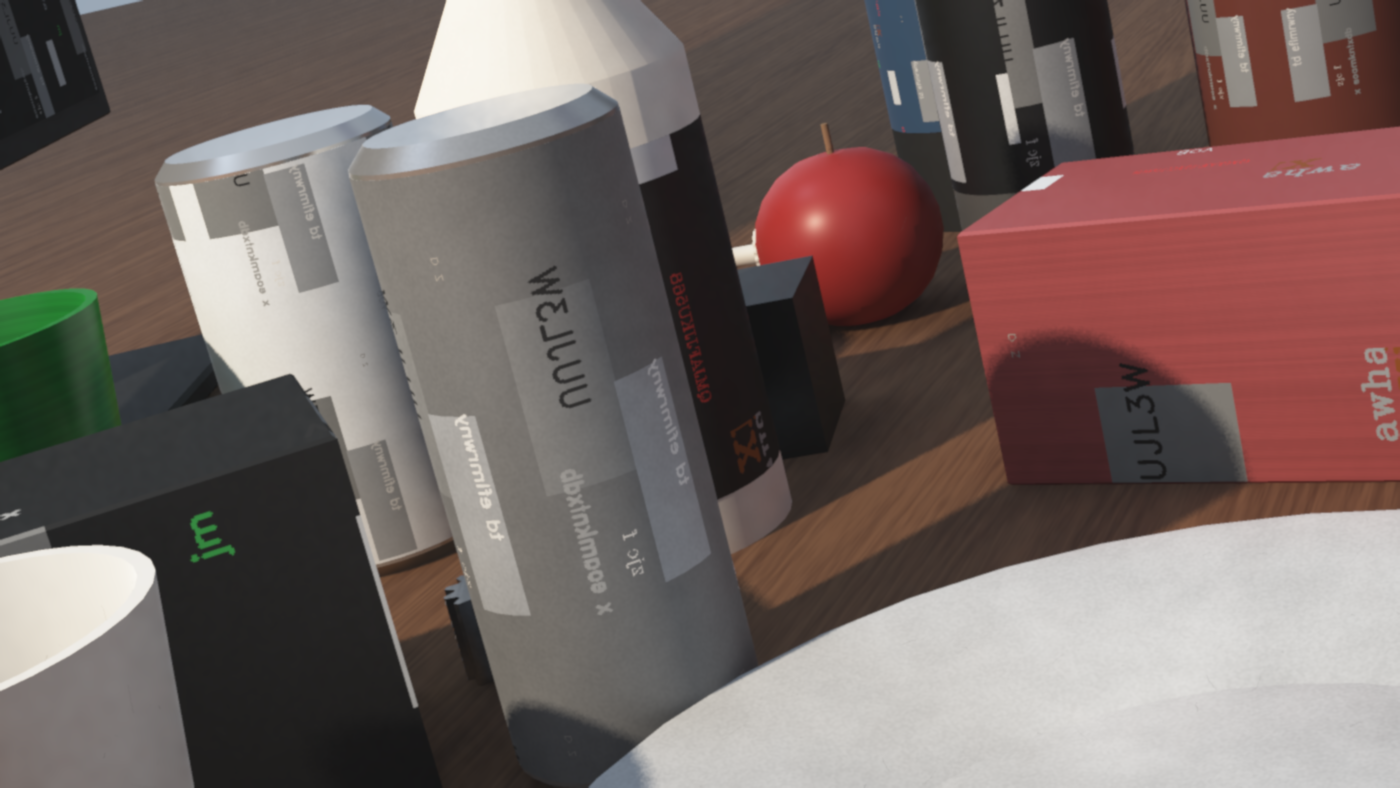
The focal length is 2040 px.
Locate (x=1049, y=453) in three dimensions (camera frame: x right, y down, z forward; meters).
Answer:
(0.087, 0.015, 0.506)

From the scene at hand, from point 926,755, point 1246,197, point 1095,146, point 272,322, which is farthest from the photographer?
point 1095,146

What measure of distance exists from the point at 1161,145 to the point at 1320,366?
41.0 centimetres

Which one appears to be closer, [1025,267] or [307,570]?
[307,570]

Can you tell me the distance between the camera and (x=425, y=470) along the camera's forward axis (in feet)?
1.833

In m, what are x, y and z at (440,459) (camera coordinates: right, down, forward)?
(-0.050, 0.013, 0.392)

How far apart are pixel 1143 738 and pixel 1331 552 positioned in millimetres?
63

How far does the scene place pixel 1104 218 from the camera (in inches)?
18.77

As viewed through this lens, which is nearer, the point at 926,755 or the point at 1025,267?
the point at 926,755

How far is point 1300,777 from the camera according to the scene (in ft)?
1.121

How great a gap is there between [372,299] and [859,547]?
148mm

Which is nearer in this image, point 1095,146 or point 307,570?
point 307,570

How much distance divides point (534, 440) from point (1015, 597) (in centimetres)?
10.6

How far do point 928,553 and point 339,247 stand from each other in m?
0.176

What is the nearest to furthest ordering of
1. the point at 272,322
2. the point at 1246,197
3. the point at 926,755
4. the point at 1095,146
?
the point at 926,755
the point at 1246,197
the point at 272,322
the point at 1095,146

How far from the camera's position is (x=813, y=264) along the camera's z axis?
604 millimetres

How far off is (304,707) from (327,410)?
155 mm

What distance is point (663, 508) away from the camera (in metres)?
0.389

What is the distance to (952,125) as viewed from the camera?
2.157ft

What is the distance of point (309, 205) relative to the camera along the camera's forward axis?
0.533 m

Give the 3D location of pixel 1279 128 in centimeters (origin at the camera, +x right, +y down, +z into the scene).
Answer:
(18.5, -8.5, 64.9)

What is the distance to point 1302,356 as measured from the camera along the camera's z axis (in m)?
0.461

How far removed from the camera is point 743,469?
0.516 m
